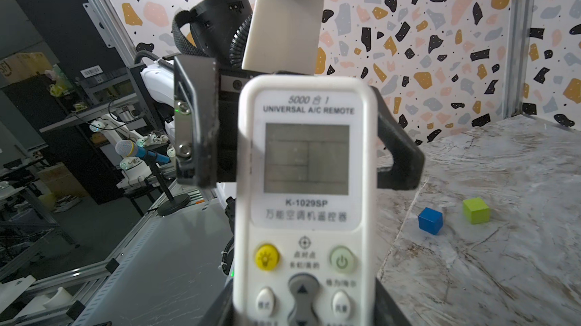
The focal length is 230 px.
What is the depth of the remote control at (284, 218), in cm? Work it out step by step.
True size ≈ 4.6 cm
Edges: (235, 218), (375, 220)
Apparent size = sqrt((375 - 235)^2 + (220 - 218)^2) = 140 px
Distance = focal length * true size / apparent size = 230 * 4.6 / 140 = 7.6 cm
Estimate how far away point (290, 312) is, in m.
0.072
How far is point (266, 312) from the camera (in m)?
0.071
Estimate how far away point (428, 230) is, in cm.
42.5
